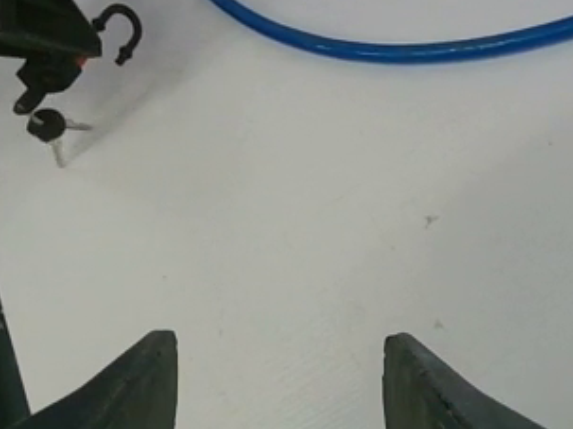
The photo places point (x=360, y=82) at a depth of 469 millimeters.
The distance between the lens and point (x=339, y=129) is 457 millimeters.
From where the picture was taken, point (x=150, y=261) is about 468 millimeters away.
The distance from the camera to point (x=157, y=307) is 449 millimeters.
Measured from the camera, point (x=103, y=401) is 102 millimeters away.
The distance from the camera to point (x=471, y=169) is 410 millimeters.
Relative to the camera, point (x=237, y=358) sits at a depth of 411 millimeters.
